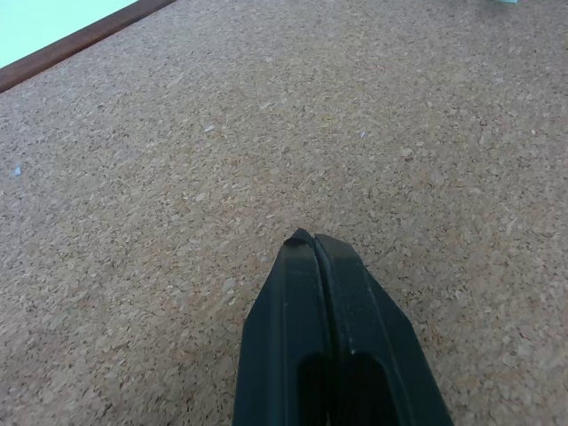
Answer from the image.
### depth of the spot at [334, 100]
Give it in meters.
Roughly 0.150 meters.

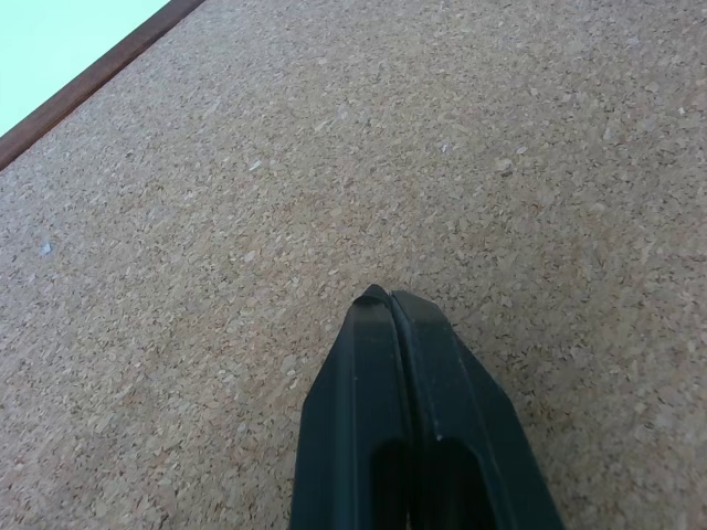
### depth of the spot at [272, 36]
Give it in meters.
Roughly 0.186 meters.

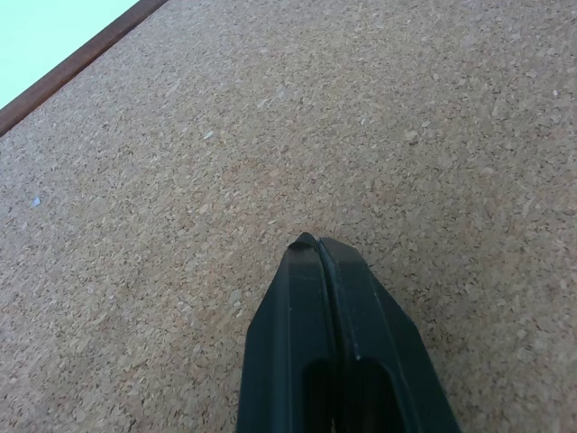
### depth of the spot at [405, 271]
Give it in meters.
Roughly 0.099 meters.

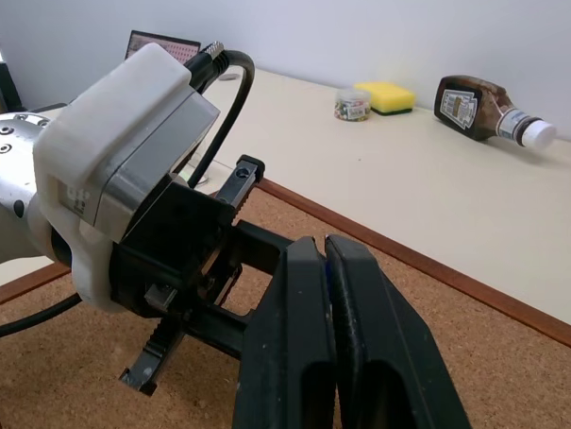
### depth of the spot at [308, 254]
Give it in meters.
Roughly 0.080 meters.

